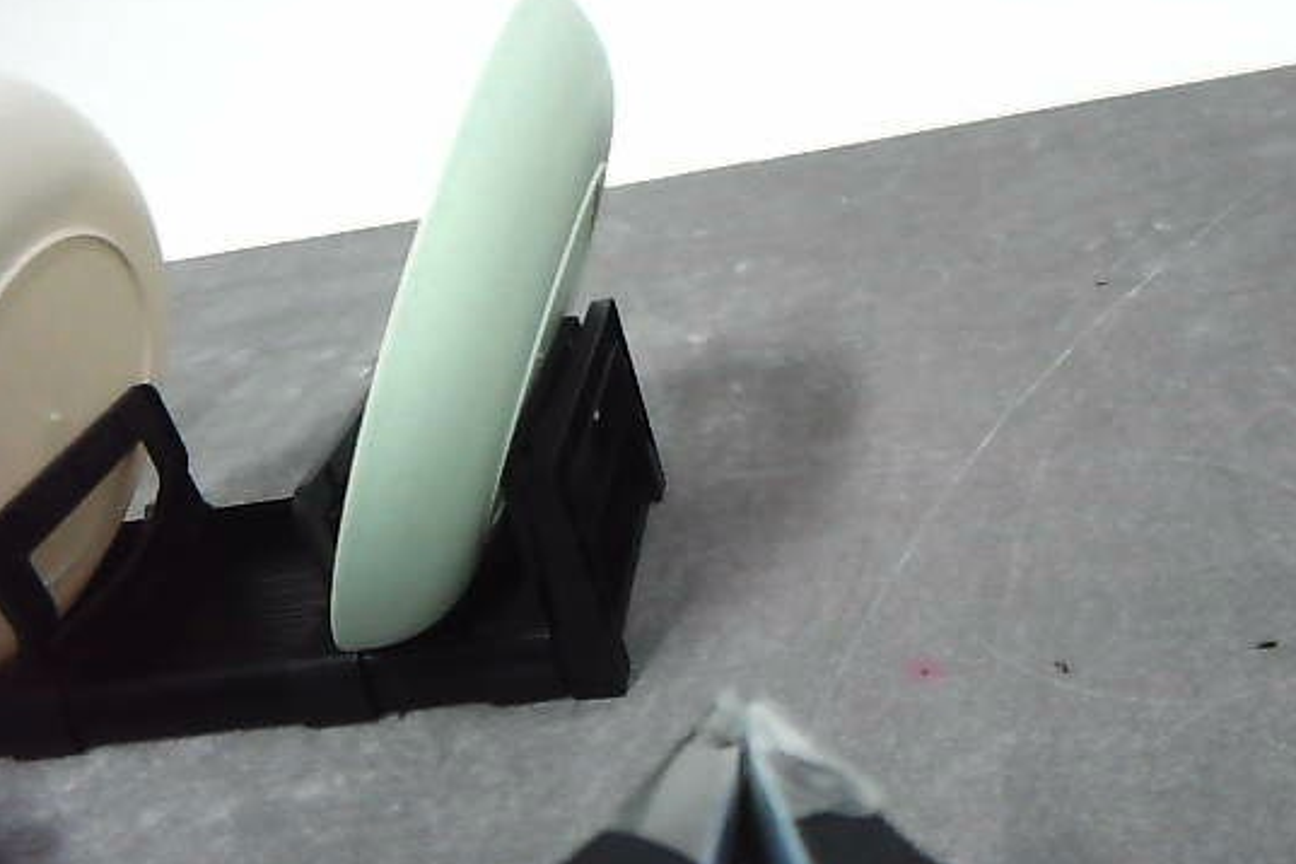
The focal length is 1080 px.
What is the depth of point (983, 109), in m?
0.721
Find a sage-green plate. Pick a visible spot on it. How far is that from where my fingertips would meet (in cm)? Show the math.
Where the fingertips would meet: at (744, 730), depth ≈ 13.4 cm
Sage-green plate: at (474, 307), depth ≈ 23.5 cm
Ahead = object depth - fingertip depth = 23.5 - 13.4 = 10.1 cm
Right of the fingertips ≈ -5.9 cm
Down from the fingertips ≈ -7.2 cm
Distance = √(ahead² + right² + down²) = √(10.1² + (-5.9)² + (-7.2)²) = 13.7 cm
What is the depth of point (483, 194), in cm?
23.4
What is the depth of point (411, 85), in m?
0.742
